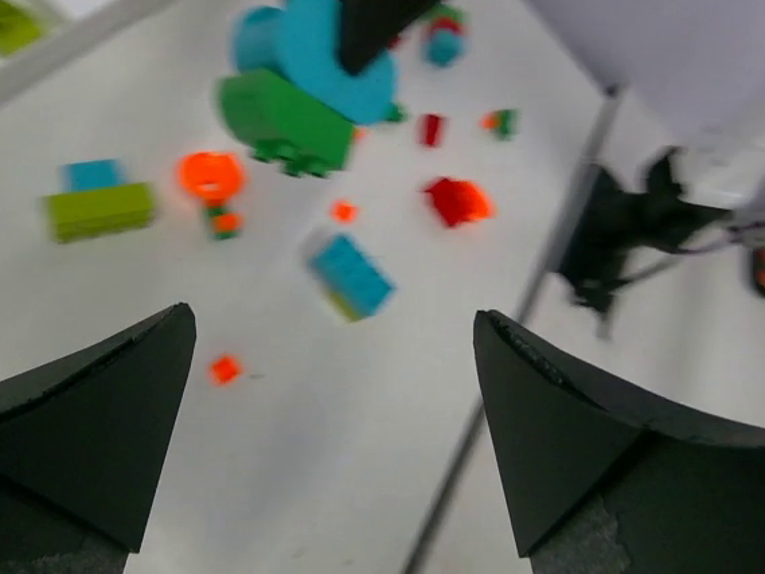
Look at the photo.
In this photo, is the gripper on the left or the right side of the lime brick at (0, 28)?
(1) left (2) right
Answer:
2
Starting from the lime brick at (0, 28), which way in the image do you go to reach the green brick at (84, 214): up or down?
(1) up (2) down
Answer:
2
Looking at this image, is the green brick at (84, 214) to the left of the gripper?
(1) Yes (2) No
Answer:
1
